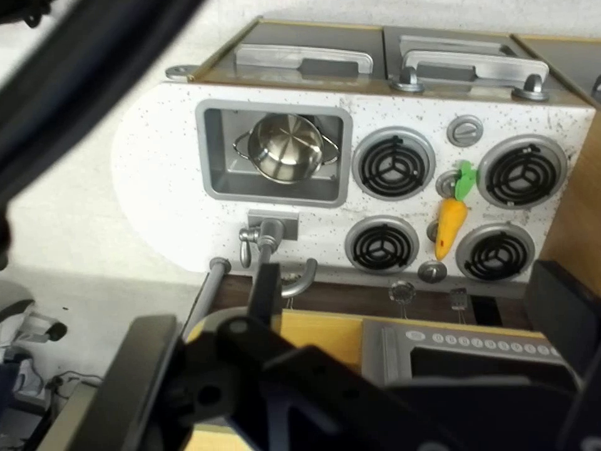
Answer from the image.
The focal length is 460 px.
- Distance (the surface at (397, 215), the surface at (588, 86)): 37 cm
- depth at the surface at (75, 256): 176 cm
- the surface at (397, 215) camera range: 80 cm
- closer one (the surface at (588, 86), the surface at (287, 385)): The surface at (287, 385)
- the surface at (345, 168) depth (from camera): 76 cm
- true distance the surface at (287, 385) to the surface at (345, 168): 69 cm
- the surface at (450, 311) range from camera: 83 cm
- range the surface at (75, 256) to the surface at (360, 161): 139 cm
